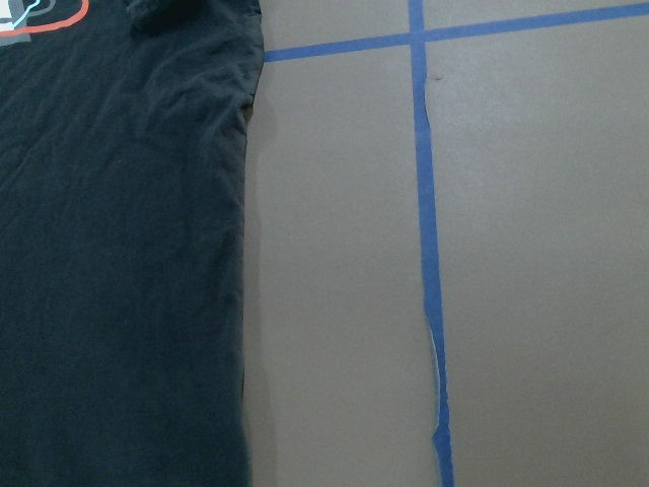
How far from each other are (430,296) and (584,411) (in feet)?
0.294

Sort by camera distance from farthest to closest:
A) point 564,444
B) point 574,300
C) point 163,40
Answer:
1. point 163,40
2. point 574,300
3. point 564,444

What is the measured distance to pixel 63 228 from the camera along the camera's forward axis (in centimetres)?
31.6

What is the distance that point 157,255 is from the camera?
295 mm

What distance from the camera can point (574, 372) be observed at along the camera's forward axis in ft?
0.751

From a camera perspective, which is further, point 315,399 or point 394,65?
point 394,65

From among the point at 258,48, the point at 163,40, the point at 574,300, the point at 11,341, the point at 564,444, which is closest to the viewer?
the point at 564,444

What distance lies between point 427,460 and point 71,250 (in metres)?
0.252

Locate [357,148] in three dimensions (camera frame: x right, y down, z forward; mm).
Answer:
(20, -60, 299)

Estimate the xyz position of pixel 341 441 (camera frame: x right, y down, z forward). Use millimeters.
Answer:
(8, 101, 237)

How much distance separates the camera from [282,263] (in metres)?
0.280

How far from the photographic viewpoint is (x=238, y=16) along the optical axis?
35.2 cm

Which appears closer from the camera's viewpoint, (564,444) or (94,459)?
(564,444)

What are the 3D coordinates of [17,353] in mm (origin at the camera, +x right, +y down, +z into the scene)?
(-190, 69, 288)

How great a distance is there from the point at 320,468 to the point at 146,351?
0.119 m

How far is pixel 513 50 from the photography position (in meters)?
0.304

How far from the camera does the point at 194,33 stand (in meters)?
0.357

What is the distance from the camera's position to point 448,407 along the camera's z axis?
234 millimetres

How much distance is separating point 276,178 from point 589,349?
201 mm

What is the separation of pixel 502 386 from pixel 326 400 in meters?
0.089

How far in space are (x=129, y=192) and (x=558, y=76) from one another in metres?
0.287

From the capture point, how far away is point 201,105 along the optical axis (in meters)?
0.327

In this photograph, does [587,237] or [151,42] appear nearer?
[587,237]
